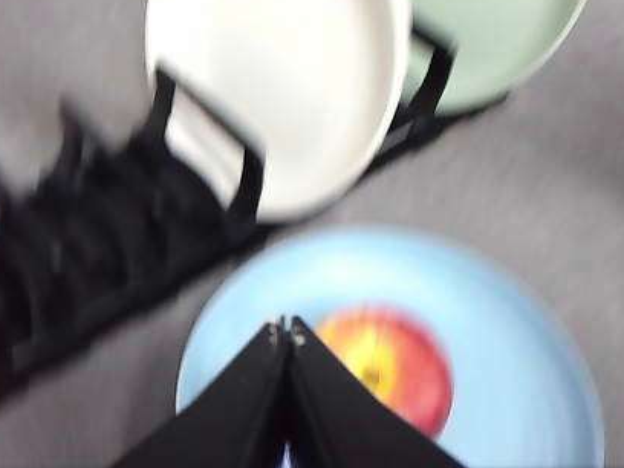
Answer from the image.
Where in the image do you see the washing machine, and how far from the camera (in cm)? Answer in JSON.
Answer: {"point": null, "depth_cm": null}
